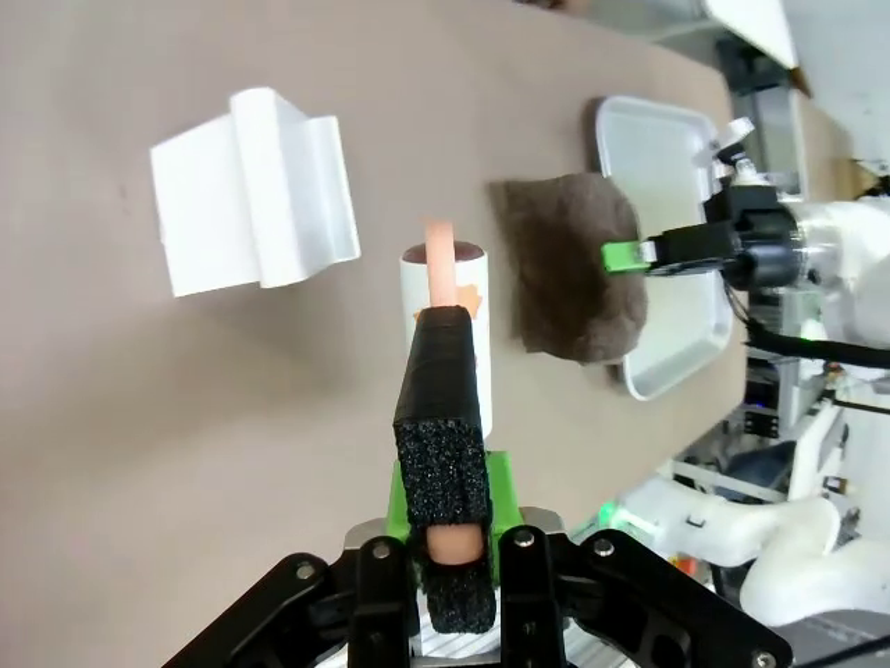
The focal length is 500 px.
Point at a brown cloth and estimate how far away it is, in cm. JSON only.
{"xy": [581, 313], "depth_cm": 41.2}
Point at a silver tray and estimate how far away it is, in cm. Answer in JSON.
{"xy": [650, 145], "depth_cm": 57.6}
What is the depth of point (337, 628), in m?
0.099
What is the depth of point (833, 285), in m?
0.362
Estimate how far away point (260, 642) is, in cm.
8.1
